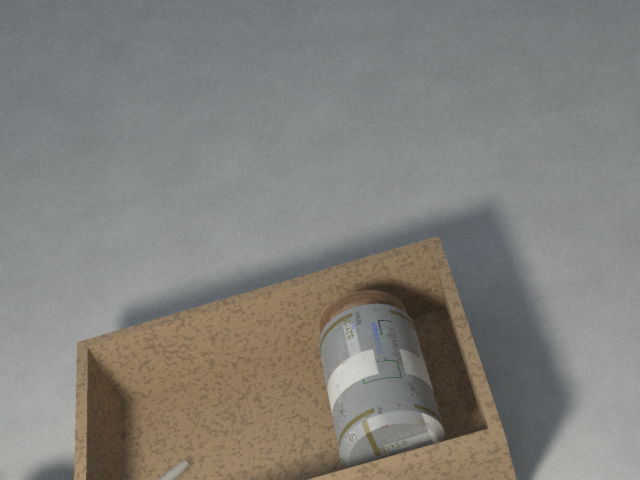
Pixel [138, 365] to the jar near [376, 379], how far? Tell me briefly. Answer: The distance separating pixel [138, 365] and the jar near [376, 379] is roughly 22.6cm.
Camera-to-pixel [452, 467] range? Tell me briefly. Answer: From the lens, pixel [452, 467] is about 76.6cm away.
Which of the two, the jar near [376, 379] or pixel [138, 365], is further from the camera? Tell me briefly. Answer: Measured from the camera, the farther of the jar near [376, 379] and pixel [138, 365] is pixel [138, 365].
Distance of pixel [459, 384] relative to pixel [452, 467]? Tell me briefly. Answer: The distance of pixel [452, 467] from pixel [459, 384] is about 12.5cm.
